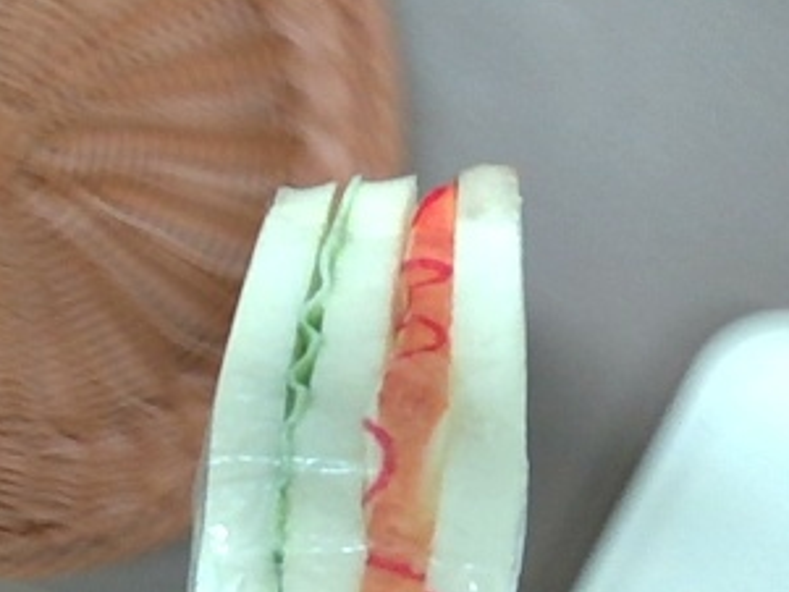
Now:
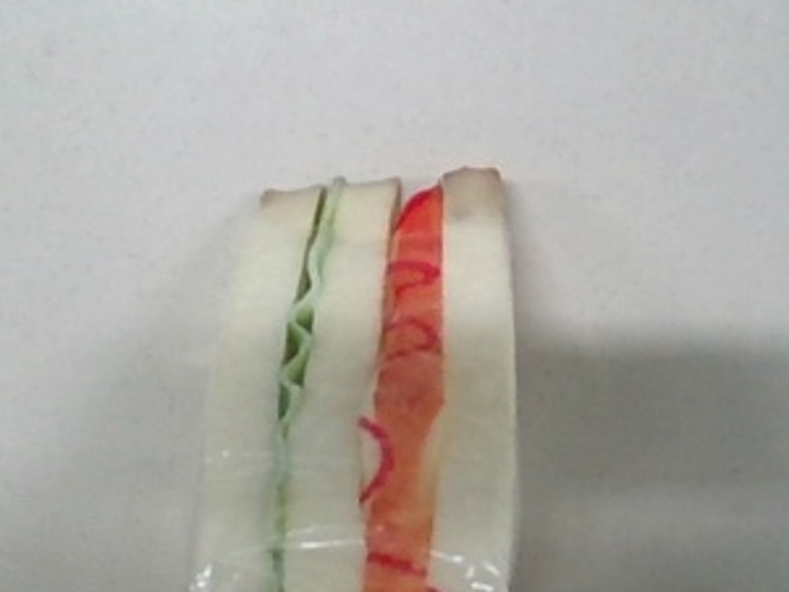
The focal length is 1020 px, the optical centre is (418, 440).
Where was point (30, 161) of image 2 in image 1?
[754, 495]
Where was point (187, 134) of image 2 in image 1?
out of view
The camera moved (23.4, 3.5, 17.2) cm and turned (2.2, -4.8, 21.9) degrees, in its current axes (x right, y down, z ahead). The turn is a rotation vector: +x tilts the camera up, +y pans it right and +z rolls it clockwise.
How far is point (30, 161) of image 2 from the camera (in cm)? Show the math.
Same point in image 1: (754, 495)
Lens distortion: small
With the camera's turn undone = (754, 495) rotated by (-2.2, 4.8, -21.9) degrees = (853, 386)
Parallax in x = 853 - 30 = 823 px
Pixels from centre = 853 - 418 = 435 px
Depth = (focal length * move right - pixels from centre * move ahead) / parallax = (1020 * 23.4 - 435 * 17.2) / 823 = (23868 - 7482) / 823 = 16386 / 823 = 19.9 cm
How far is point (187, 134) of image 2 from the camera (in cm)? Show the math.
Same point in image 1: out of view, so can't triangulate
Estimated depth ≈ 19.6 cm
